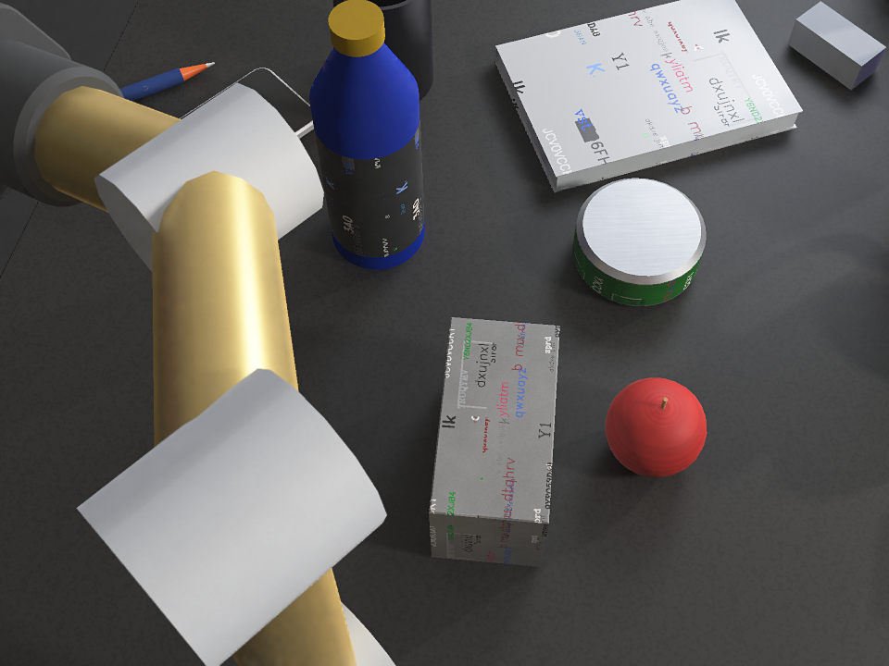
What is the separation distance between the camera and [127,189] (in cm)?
37.9

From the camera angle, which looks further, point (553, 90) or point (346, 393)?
point (553, 90)

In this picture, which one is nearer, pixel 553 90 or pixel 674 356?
pixel 674 356

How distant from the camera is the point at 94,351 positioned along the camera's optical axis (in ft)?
2.452

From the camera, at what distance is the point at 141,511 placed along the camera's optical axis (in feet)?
0.912

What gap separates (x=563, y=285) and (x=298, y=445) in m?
0.500

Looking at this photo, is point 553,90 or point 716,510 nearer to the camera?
point 716,510

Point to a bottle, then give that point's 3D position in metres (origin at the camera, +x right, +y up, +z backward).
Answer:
[369,141], at (-0.043, 0.110, -0.659)

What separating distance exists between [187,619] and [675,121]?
24.58 inches

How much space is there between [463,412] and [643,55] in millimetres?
350

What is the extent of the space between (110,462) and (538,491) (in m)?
0.273

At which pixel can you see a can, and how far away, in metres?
[638, 241], 0.743 metres

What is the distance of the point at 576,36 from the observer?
2.805 ft

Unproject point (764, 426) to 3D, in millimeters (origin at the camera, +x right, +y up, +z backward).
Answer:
(200, -59, -716)

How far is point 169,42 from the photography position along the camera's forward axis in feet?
2.893

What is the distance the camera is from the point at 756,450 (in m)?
0.708

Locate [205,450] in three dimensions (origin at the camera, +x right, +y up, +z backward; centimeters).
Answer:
(-6.0, -3.0, -28.7)

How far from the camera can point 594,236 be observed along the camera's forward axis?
0.746m

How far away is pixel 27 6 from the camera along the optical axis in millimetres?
1793
